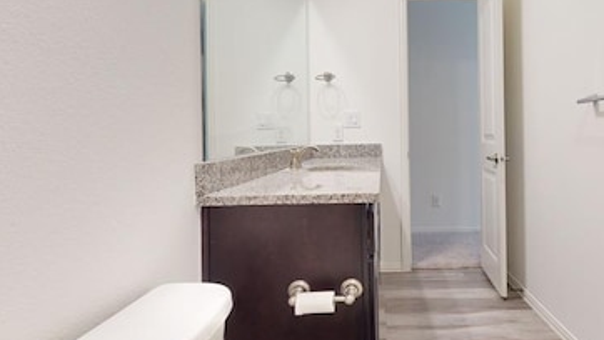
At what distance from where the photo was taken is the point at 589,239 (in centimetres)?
196

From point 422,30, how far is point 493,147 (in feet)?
8.61

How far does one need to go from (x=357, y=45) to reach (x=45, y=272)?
3259mm

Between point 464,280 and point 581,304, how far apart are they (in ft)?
4.57

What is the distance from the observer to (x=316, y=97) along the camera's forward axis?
12.6ft

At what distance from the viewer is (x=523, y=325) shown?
2.47m

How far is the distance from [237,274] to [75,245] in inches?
22.9

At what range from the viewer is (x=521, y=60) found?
119 inches

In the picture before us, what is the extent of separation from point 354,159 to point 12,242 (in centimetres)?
307

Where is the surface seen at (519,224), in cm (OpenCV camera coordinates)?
(138, 34, 304)

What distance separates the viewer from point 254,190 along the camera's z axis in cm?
151

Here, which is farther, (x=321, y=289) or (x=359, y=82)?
(x=359, y=82)

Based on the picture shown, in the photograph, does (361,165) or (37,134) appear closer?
(37,134)

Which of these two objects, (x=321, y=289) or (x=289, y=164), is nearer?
(x=321, y=289)

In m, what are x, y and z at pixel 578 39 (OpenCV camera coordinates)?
(1.21, -0.58, 2.12)

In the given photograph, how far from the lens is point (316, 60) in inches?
151

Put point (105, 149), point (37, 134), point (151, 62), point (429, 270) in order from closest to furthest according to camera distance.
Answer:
point (37, 134)
point (105, 149)
point (151, 62)
point (429, 270)

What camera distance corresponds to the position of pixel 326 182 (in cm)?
177

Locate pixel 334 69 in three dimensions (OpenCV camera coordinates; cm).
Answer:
(26, -73, 381)

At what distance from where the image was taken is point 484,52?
336 cm

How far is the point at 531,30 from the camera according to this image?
2809 millimetres

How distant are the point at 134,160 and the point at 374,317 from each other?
0.74 meters

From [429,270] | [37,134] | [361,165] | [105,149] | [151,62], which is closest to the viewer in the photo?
[37,134]
